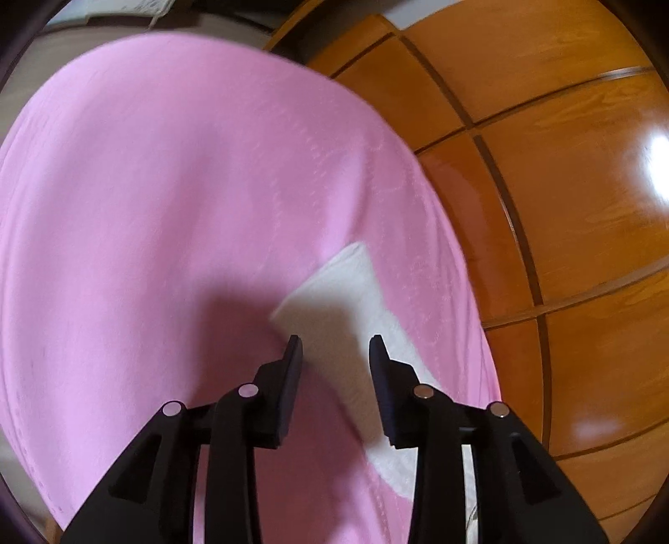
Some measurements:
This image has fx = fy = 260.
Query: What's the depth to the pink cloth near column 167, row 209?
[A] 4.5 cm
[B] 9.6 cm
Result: B
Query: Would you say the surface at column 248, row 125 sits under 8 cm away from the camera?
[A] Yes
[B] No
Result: B
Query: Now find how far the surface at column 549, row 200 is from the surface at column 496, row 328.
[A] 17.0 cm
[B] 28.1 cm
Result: B
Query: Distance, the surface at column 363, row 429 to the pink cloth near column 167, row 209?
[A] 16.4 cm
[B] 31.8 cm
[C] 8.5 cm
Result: A
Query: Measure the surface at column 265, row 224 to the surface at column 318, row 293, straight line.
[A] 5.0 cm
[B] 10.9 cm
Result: A
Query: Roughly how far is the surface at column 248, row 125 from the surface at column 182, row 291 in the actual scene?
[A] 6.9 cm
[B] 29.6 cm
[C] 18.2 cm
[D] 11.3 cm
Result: D
